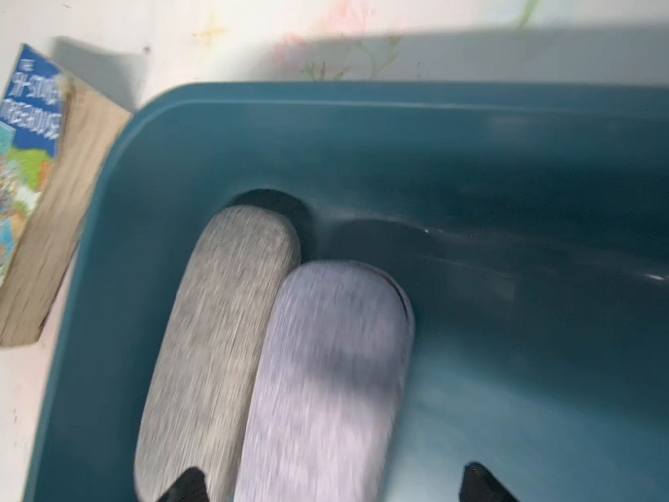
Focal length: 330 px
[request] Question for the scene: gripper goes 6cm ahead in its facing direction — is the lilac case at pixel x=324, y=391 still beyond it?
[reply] no
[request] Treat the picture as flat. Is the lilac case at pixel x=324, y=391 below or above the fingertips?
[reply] above
